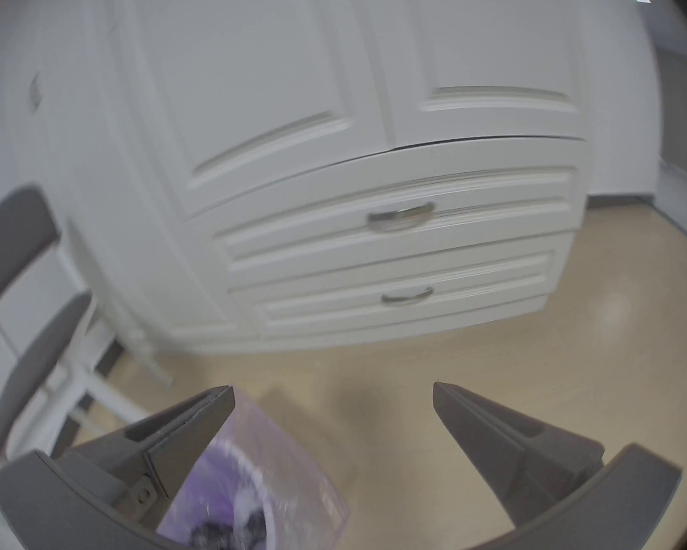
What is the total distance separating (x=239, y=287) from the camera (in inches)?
17.98

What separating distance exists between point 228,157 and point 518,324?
750 millimetres

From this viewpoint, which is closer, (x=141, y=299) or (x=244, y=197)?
(x=244, y=197)

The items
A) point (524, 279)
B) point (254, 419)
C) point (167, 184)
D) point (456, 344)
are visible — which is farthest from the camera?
point (456, 344)

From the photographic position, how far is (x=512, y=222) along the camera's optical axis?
332 mm

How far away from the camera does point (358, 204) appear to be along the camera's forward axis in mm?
338

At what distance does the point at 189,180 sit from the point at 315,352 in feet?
1.692

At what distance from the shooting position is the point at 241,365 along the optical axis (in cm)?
60.4

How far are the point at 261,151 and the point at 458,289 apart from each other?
0.457 m

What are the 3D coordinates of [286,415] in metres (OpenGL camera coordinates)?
(-0.133, -0.337, -0.453)

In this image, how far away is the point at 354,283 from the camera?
0.438 metres

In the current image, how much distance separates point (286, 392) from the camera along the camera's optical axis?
0.504 m

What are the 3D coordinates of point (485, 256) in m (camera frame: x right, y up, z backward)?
(0.278, 0.038, -0.385)

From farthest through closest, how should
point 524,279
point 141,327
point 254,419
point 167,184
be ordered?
point 141,327 → point 524,279 → point 167,184 → point 254,419

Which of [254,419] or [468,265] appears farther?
[468,265]

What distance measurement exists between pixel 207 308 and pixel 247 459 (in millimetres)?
427

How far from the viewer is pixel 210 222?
0.360m

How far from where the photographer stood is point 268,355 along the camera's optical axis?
614 millimetres

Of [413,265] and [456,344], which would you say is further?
[456,344]

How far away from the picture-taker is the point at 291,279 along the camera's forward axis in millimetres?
438

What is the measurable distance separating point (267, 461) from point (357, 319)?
351mm

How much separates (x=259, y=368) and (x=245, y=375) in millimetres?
48

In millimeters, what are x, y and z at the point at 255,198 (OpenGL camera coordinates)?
(-145, 129, -333)
